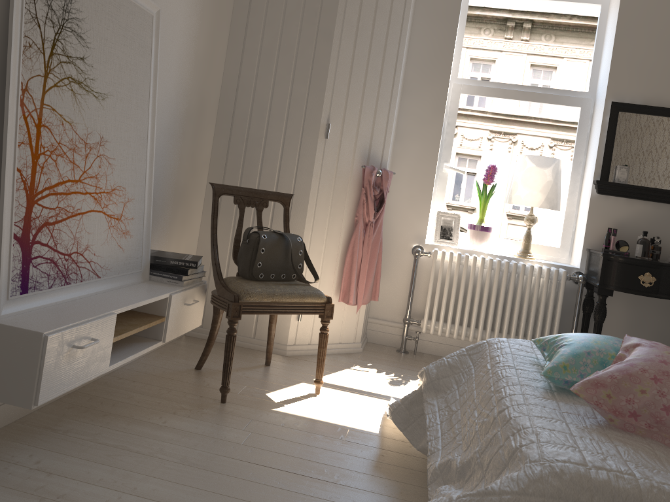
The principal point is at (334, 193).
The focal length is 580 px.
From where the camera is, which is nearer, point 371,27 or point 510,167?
point 371,27

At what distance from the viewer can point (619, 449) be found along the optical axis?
3.81ft

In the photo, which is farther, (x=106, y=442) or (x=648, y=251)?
(x=648, y=251)

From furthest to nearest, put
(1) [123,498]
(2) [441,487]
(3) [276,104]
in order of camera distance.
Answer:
(3) [276,104], (1) [123,498], (2) [441,487]

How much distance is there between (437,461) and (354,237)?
5.92ft

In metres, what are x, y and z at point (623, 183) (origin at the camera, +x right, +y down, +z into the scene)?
(1.74, -0.06, 3.47)

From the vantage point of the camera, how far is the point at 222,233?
3281 mm

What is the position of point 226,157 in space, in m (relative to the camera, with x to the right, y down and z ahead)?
(-0.62, -0.20, 3.29)

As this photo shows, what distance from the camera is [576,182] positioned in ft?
12.4

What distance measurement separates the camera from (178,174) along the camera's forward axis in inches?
115

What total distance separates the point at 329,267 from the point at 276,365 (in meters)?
0.63

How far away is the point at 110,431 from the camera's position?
2000 millimetres

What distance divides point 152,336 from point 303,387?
31.5 inches

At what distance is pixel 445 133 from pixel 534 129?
0.59m

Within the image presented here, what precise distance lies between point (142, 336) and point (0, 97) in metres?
1.06

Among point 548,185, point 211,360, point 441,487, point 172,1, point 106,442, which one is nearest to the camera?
point 441,487

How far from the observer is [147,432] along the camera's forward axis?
6.66 feet

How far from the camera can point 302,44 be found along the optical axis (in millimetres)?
3225

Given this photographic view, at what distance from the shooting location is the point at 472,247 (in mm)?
3730

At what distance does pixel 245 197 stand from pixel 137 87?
82cm

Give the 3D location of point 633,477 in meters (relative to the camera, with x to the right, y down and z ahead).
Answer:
(0.53, 0.51, 1.03)

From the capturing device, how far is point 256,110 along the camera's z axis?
3262 mm

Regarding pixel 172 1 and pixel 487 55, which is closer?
pixel 172 1
